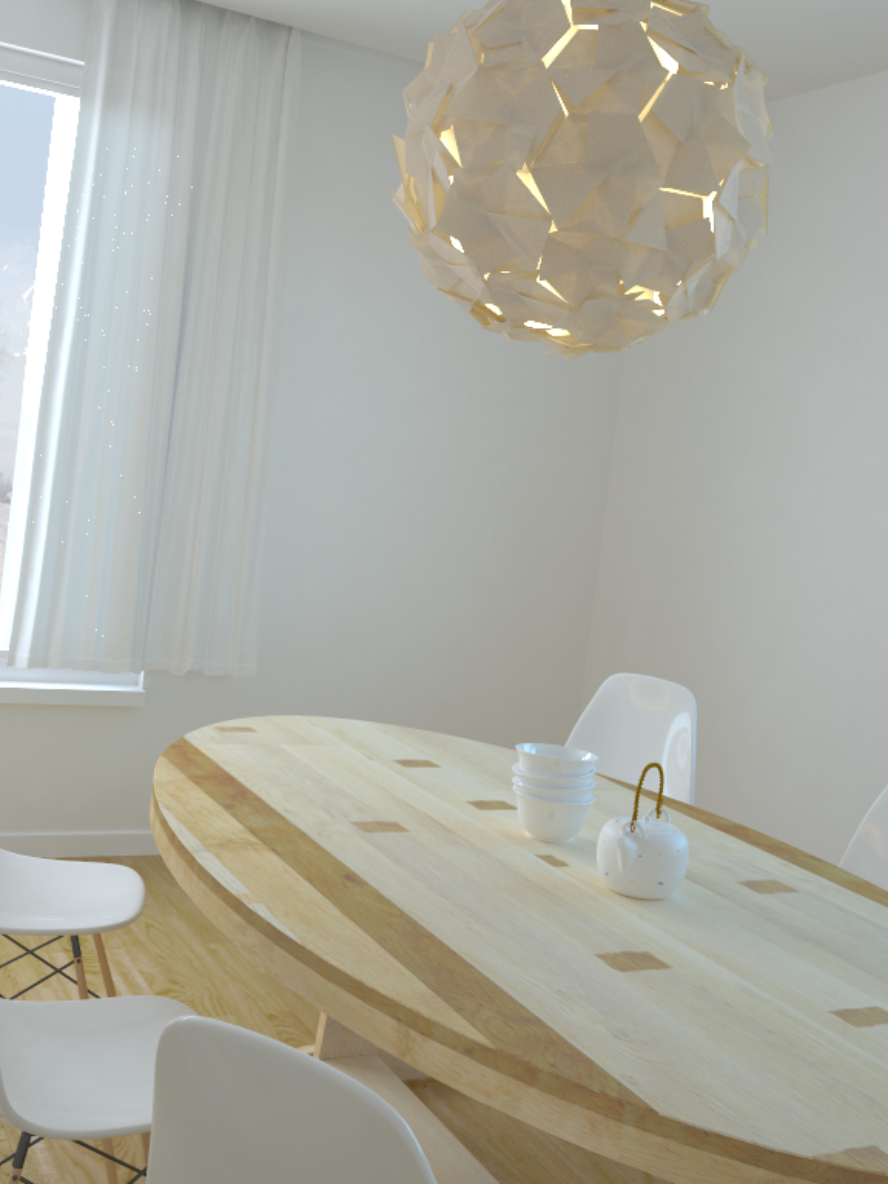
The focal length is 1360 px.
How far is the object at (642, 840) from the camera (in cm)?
221.0
